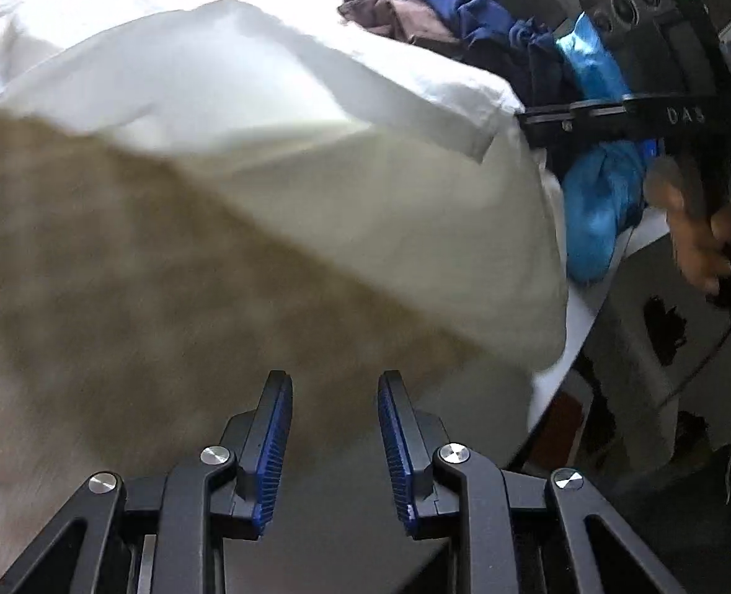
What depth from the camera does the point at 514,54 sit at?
0.289 meters

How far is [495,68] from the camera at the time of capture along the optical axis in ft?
0.980

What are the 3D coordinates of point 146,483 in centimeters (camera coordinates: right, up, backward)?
(-4.8, -4.3, -6.8)

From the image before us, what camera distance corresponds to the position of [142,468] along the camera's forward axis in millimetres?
104

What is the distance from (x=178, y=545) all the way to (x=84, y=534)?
2.5cm

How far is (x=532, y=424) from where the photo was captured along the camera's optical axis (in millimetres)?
225

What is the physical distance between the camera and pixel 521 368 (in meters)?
0.241

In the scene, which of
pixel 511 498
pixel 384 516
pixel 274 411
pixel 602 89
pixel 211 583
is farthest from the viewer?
pixel 602 89

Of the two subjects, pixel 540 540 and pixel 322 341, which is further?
pixel 322 341

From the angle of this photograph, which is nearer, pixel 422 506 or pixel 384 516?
pixel 422 506

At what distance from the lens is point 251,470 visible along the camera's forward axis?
0.240ft

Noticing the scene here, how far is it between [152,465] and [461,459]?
100mm

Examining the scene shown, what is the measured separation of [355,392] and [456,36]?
13.13 inches

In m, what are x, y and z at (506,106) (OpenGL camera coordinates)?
(0.068, 0.088, -0.154)

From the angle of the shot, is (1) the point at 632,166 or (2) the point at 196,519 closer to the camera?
(2) the point at 196,519

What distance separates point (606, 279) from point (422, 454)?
18.45 inches

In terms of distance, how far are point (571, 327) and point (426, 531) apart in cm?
31.1

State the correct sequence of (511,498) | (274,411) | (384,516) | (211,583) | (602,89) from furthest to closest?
1. (602,89)
2. (384,516)
3. (274,411)
4. (511,498)
5. (211,583)

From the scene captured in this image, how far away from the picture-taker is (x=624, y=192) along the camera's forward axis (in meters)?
0.337

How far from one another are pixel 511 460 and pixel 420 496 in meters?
0.161

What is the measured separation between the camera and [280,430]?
9.5 cm

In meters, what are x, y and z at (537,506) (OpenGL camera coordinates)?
(0.037, -0.044, -0.066)

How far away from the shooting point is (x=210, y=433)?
4.81 inches
